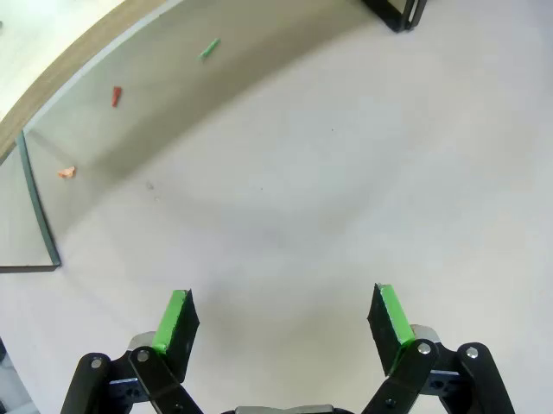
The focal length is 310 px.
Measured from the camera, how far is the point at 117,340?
0.801 feet

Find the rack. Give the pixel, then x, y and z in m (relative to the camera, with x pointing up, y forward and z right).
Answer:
[397, 17], at (0.178, 0.233, 0.109)

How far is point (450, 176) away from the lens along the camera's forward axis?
22.2cm

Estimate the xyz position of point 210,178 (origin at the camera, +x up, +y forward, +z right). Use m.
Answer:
(0.026, 0.245, -0.053)

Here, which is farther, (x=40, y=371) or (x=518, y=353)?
(x=40, y=371)

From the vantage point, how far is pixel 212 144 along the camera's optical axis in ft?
0.81

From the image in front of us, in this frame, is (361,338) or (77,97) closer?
(361,338)

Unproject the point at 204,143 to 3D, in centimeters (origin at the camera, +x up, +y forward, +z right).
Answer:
(5.6, 24.8, -6.0)

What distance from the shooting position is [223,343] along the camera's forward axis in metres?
0.23

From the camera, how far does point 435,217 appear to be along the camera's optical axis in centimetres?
22.2

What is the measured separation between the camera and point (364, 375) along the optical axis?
218 mm

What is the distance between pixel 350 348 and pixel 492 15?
35.6 cm

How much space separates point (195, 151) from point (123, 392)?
0.20 metres

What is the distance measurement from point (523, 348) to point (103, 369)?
31.2 centimetres

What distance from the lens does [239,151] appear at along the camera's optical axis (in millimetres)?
244

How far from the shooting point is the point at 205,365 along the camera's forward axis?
0.766ft

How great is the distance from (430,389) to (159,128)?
0.874 ft
